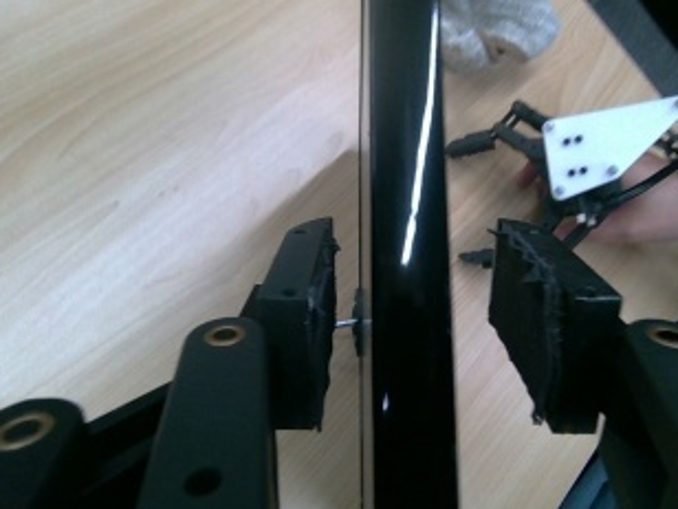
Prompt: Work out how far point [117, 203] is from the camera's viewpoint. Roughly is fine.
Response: approximately 34 cm

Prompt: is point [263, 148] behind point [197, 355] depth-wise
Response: yes

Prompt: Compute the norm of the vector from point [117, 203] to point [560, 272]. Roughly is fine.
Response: approximately 32 cm

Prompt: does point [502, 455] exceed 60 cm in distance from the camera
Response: no

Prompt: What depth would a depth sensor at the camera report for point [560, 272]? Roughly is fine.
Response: approximately 8 cm

